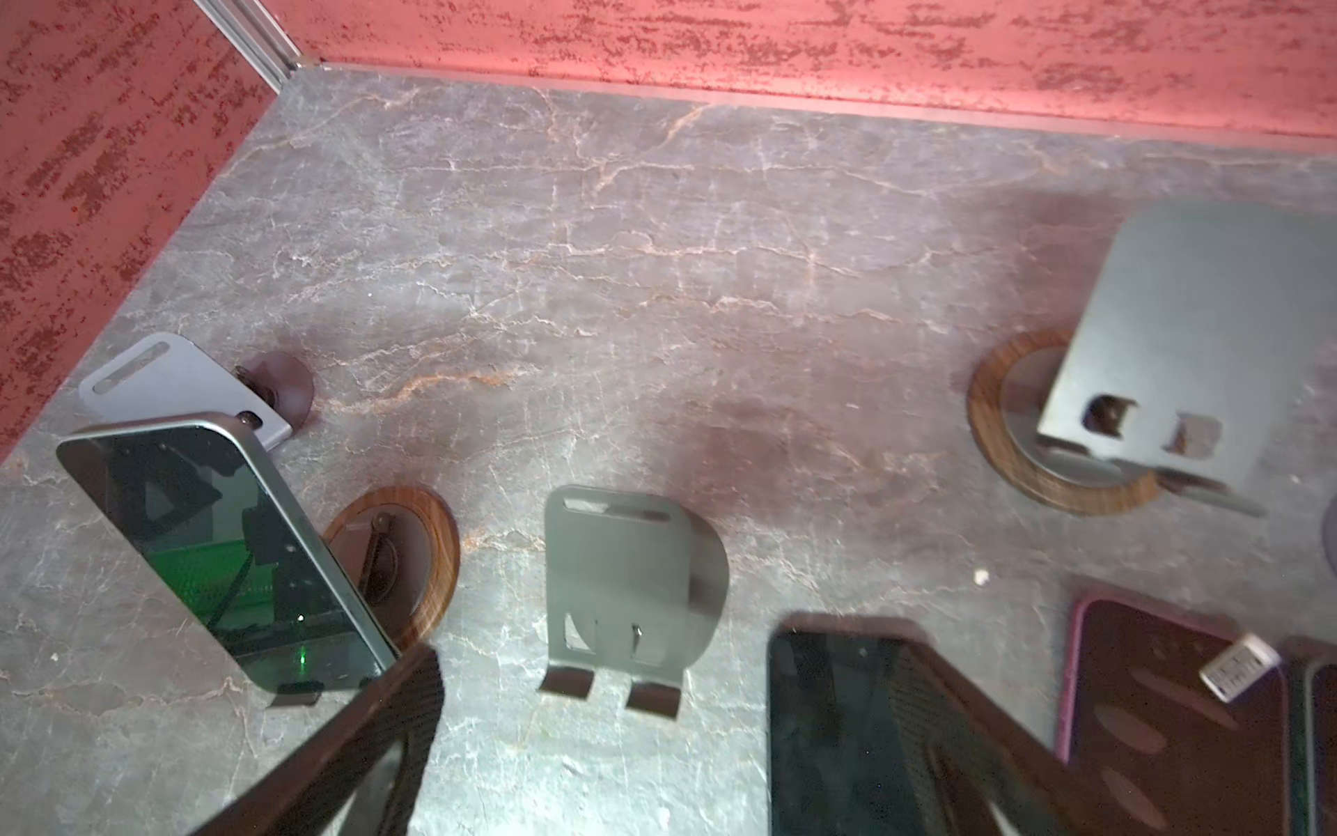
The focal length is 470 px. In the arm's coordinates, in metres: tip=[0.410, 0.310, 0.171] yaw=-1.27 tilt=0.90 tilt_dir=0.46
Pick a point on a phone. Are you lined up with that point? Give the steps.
Phone: pixel (183, 483)
Spot straight below the gripper: (718, 647)
Gap right in the picture ≈ -0.183 m
Gap up in the picture ≈ 0.055 m
Picture right, in the arm's axes = (cos(yaw), sin(yaw)) = (cos(-1.27), sin(-1.27)) = (0.296, -0.955)
Picture up, in the arm's axes = (-sin(yaw), cos(yaw)) = (0.955, 0.296)
Move = gap right * picture right + gap up * picture up = -0.183 * (0.296, -0.955) + 0.055 * (0.955, 0.296) = (-0.002, 0.191) m
Target = tip + move = (0.410, 0.310) + (-0.002, 0.191) = (0.408, 0.501) m
Distance to move = sqrt((-0.002)^2 + 0.191^2) = 0.191 m
Lined up (within 0.02 m)? 0.191 >= 0.02, so no
